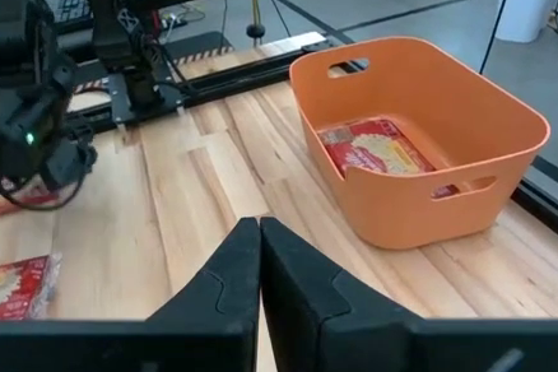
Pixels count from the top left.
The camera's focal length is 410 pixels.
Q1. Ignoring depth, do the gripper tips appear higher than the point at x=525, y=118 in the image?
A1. No.

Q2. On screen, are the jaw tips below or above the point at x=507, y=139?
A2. In the image, the jaw tips are below the point at x=507, y=139.

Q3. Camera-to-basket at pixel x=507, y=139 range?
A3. The camera is 41.2 centimeters from the basket.

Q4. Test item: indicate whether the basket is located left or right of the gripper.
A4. Looks like right.

